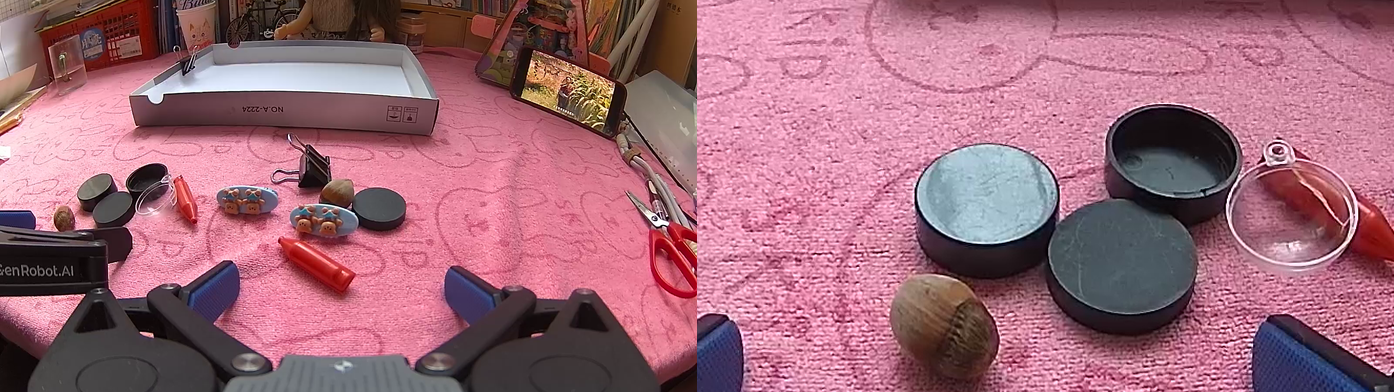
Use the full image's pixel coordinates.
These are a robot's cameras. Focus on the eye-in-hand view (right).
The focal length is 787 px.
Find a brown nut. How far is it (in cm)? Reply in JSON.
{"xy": [944, 323], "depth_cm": 14.7}
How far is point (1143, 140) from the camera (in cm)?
20.0
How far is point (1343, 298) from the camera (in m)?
0.169
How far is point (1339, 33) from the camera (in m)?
0.254
